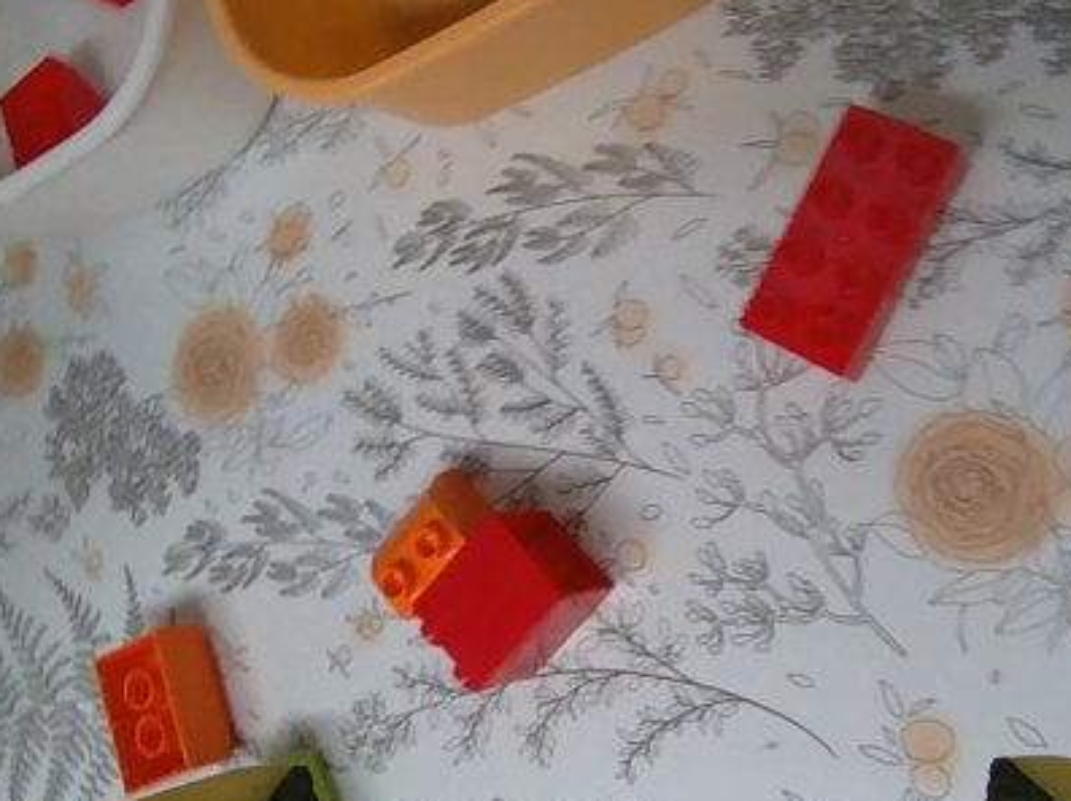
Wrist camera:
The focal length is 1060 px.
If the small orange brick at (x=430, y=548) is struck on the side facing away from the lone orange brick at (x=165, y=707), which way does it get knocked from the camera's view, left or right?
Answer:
left
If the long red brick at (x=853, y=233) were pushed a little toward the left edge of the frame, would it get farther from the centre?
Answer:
no
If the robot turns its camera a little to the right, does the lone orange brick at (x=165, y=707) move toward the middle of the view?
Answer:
no
